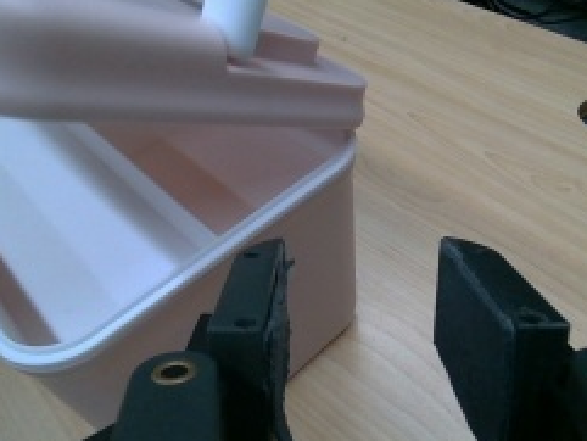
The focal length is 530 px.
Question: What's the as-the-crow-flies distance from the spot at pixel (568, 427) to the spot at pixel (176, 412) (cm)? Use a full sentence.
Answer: The real-world distance between the spot at pixel (568, 427) and the spot at pixel (176, 412) is approximately 5.0 cm.

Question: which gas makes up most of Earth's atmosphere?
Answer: nitrogen

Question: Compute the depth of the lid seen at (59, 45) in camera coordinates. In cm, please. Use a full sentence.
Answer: In camera coordinates, the lid seen at (59, 45) has a depth of 12.9 cm.

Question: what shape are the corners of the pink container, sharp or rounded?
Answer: The container's corners are rounded.

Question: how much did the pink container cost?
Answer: I can't tell the price of the container from a photo.

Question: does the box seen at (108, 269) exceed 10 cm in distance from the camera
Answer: yes

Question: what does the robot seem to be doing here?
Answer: It looks like the gripper is working on opening or closing the lid of a pink storage box.

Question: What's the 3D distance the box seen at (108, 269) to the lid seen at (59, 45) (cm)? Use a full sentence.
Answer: In the real scene, the box seen at (108, 269) and the lid seen at (59, 45) are separated by 11.7 cm, point to point.

